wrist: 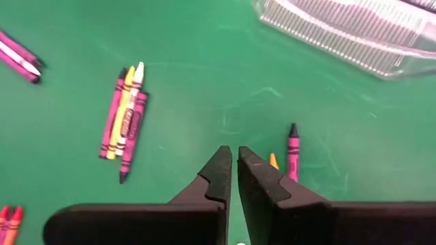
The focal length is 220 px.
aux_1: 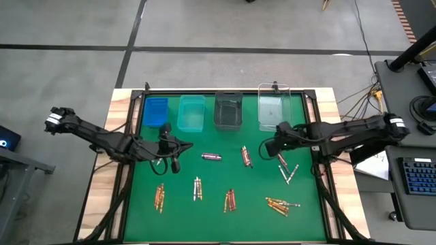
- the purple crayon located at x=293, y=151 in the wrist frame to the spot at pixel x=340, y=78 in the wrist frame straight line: 69 millimetres
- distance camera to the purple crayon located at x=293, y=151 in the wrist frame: 179 millimetres
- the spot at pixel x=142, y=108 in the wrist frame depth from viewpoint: 211 millimetres
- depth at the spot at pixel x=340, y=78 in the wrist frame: 176 millimetres
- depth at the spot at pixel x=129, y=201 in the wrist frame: 217 millimetres
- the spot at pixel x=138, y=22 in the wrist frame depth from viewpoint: 221 millimetres
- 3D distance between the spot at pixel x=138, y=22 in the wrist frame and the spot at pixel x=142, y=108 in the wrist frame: 88 millimetres
